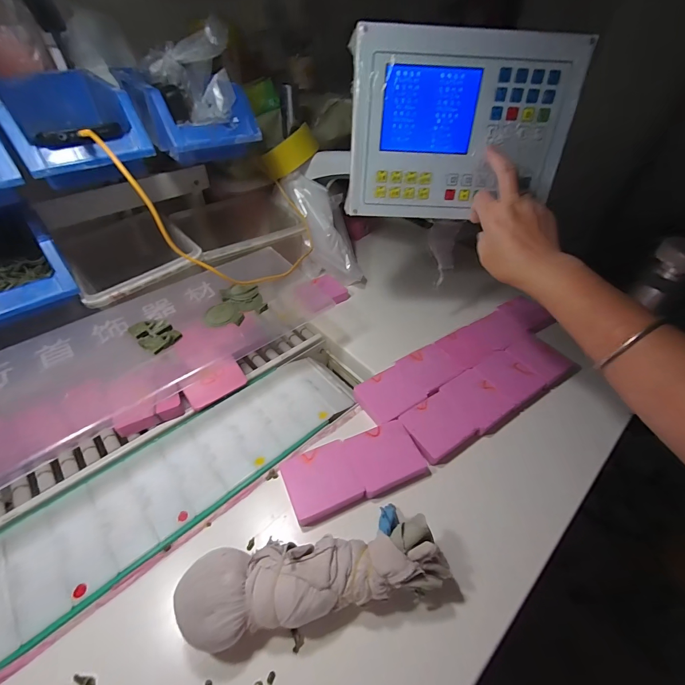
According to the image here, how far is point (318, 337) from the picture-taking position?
1.856ft

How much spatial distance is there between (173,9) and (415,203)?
607 mm

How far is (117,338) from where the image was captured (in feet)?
1.352

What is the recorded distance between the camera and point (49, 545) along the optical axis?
1.099ft

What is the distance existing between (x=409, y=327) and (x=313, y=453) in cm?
32.4

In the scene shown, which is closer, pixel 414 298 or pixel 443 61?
pixel 443 61

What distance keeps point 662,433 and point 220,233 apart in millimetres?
720

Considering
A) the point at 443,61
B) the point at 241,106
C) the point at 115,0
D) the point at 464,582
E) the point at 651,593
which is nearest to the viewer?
the point at 464,582

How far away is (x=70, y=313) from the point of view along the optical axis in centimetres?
61.3

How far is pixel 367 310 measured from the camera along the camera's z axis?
634 mm

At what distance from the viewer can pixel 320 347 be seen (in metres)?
0.558

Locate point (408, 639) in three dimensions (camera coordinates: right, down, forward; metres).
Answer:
(0.058, 0.261, 0.298)

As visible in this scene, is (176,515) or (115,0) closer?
(176,515)

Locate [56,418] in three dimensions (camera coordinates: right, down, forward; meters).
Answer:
(-0.357, 0.095, 0.423)

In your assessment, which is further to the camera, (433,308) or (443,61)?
(433,308)

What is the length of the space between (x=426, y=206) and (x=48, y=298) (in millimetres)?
479

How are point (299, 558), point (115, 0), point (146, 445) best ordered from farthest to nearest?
point (115, 0), point (146, 445), point (299, 558)

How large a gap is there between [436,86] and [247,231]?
447 millimetres

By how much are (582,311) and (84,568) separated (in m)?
0.528

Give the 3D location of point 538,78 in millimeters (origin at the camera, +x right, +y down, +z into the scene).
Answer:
(213, -287, 368)

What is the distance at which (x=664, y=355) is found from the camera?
265 millimetres

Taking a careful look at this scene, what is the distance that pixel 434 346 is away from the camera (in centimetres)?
52.5

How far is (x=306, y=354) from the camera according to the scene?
0.542m
